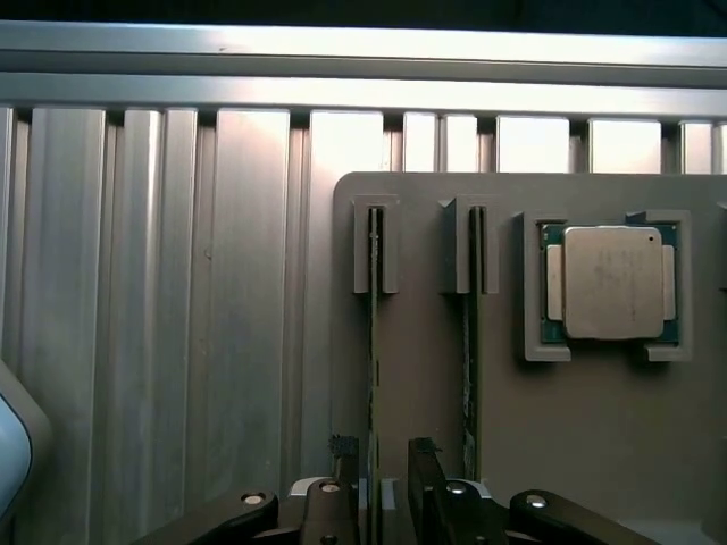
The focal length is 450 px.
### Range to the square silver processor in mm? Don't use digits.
One hundred sixty-six millimetres

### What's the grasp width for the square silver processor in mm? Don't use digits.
Thirty-eight millimetres

